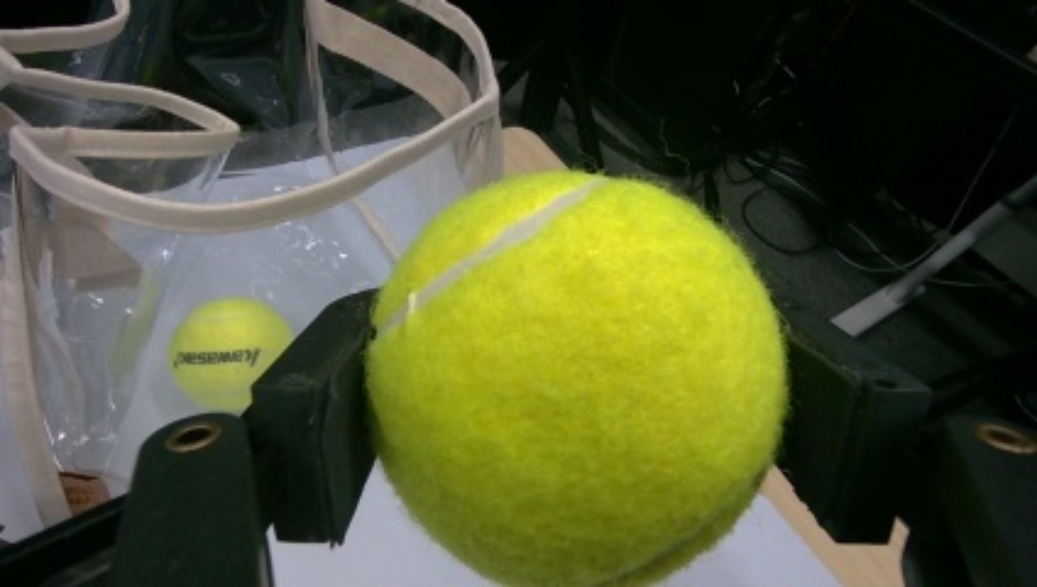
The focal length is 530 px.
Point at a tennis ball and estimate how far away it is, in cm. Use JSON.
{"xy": [578, 385], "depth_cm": 6.6}
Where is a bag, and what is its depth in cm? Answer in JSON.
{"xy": [272, 165], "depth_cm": 45.8}
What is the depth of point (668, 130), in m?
1.593
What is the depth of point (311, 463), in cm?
6.9
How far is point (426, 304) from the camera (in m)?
0.074
